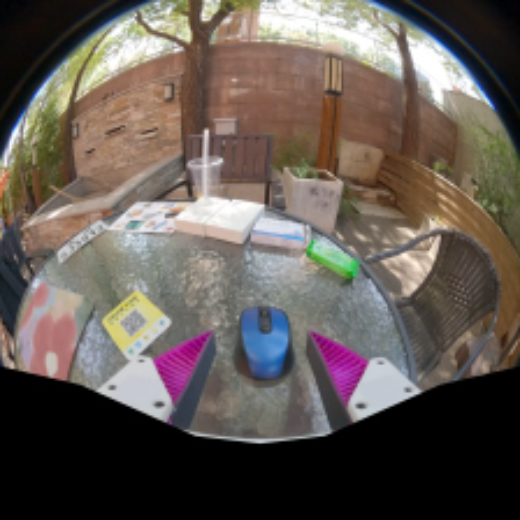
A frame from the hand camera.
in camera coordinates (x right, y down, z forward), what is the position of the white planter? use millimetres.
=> (453, -469, 1540)
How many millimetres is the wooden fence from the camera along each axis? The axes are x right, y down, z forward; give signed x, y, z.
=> (2105, -899, 1941)
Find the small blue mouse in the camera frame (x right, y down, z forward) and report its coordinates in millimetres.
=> (3, 74, 201)
